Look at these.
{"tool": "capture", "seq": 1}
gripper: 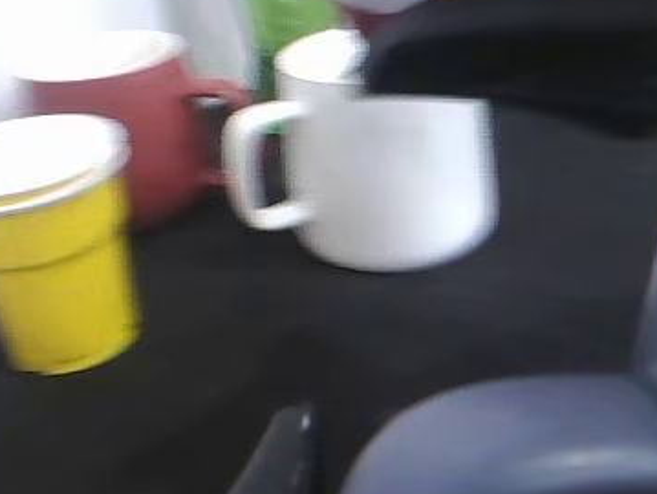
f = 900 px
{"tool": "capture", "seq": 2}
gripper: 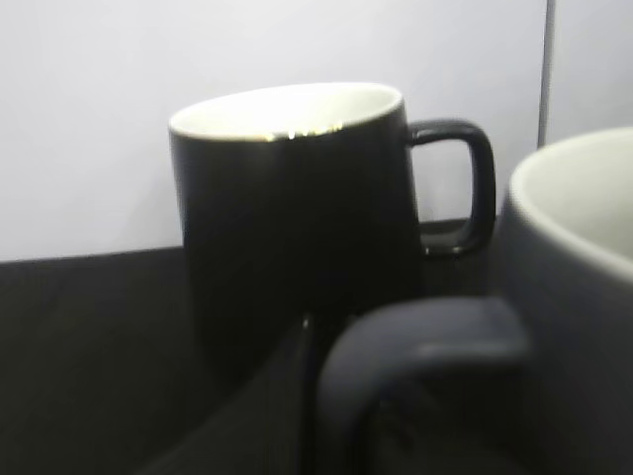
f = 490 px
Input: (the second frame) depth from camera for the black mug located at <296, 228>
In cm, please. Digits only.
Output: 14.1
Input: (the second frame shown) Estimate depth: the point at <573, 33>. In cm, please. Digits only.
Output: 23.4
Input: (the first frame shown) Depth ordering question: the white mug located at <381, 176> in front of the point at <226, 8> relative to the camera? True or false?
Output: true
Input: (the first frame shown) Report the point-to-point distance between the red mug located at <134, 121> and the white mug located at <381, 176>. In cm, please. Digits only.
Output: 13.3
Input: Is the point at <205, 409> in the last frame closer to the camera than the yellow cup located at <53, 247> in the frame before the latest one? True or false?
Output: true
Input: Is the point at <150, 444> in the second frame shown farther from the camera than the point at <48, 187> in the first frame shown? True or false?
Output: false
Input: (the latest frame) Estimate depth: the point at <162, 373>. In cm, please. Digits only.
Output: 17.5
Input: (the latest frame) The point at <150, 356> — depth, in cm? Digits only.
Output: 18.5
